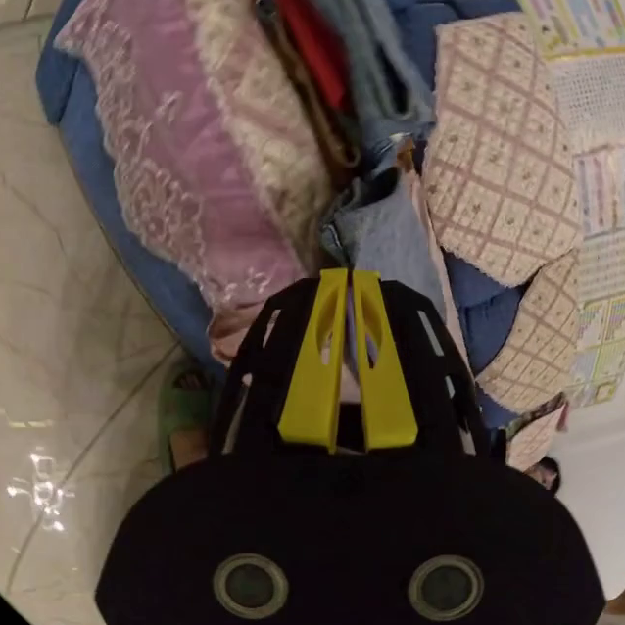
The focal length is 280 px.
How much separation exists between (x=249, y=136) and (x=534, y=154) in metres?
1.383

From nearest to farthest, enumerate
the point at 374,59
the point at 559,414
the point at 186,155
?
the point at 374,59 → the point at 186,155 → the point at 559,414

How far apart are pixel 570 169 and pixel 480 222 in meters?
0.675

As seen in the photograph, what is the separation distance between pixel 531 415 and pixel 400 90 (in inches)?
124.89

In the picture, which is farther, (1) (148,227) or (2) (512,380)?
(2) (512,380)

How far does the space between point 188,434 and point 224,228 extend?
88.1 centimetres

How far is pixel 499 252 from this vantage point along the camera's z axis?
120.6 cm

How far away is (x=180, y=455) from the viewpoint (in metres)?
0.931

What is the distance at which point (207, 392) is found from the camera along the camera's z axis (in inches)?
41.93

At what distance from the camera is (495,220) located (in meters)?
1.108

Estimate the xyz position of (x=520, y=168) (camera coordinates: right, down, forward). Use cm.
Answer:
(99.2, -66.8, 95.4)

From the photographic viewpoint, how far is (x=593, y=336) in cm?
192.7

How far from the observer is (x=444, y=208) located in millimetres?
1113

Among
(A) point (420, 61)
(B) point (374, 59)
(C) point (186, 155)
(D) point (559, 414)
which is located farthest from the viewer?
(D) point (559, 414)

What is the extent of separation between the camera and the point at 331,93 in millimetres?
322

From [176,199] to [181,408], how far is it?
0.878 meters

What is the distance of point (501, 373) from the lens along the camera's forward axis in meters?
1.674

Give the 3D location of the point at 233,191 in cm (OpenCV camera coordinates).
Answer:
(-12.0, -17.2, 37.2)

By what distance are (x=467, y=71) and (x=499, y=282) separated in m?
1.131

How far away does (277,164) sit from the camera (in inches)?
15.57

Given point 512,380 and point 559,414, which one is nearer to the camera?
point 512,380

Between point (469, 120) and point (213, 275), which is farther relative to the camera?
point (469, 120)

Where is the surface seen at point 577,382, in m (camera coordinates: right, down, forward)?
(3.168, 1.020, 2.340)
